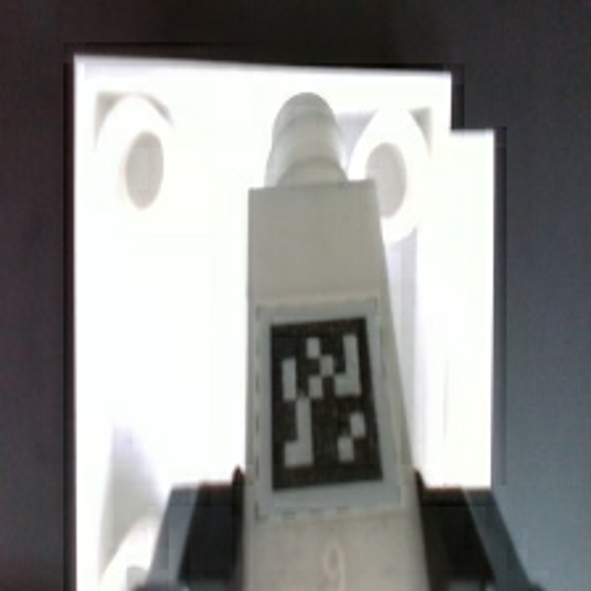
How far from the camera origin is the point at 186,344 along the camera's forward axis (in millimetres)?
210

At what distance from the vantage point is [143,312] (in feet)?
0.684

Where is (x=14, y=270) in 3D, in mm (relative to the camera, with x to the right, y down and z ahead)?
(-140, -6, 205)

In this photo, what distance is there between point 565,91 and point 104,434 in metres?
0.256

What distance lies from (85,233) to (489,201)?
202mm

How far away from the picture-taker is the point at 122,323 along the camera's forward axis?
0.208 m

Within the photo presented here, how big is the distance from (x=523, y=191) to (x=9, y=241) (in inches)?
10.24

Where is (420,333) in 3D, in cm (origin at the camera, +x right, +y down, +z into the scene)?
(6.2, 1.2, 21.3)

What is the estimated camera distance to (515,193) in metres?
0.218

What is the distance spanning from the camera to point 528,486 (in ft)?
0.737

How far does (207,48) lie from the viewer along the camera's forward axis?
20.7 cm

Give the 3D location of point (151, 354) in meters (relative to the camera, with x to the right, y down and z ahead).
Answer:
(-0.074, 0.018, 0.209)

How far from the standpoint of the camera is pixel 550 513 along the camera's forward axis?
22.6 centimetres

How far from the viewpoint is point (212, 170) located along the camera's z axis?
20.8 centimetres

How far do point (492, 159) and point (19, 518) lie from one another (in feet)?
0.856

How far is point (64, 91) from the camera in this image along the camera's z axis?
0.204 meters

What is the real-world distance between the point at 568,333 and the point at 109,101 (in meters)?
0.244
